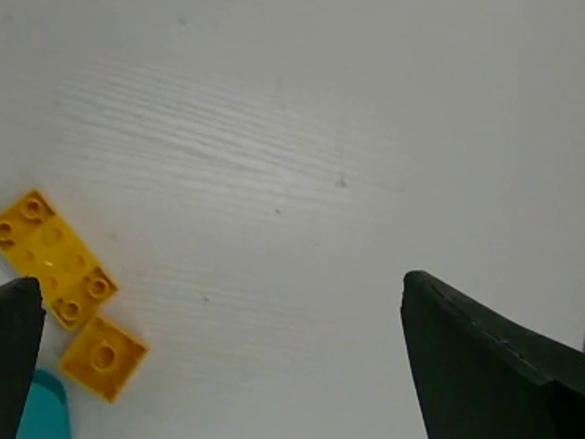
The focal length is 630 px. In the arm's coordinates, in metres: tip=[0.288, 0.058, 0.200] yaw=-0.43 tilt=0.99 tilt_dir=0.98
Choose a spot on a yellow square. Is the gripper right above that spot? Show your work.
Yellow square: at (104, 356)
Going straight down, the gripper lands at: (150, 278)
Error right in the image: about -0.023 m
Error up in the image: about -0.036 m
Image right, in the arm's axes = (cos(yaw), sin(yaw)) = (cos(-0.43), sin(-0.43)) = (0.909, -0.417)
Image up, in the arm's axes = (-sin(yaw), cos(yaw)) = (0.417, 0.909)
Move = error right * image right + error up * image up = -0.023 * (0.909, -0.417) + (-0.036) * (0.417, 0.909) = (-0.036, -0.023) m
Target = tip + move = (0.288, 0.058) + (-0.036, -0.023) = (0.252, 0.035) m
Distance to move = sqrt((-0.036)^2 + (-0.023)^2) = 0.043 m
Lined up (within 0.02 m)? 0.043 >= 0.02, so no
